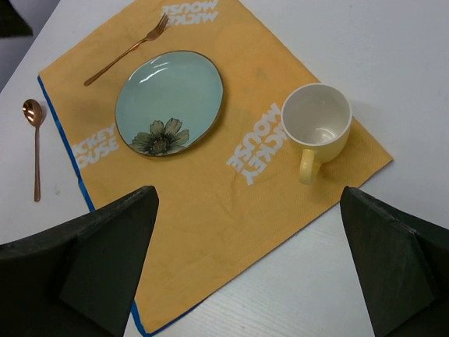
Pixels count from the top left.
the plate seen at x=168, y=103 distance along gripper axis:
32 cm
the yellow mug forward separation from fingertips along the approach axis:
22 cm
the plate lateral offset from jaws:
14 cm left
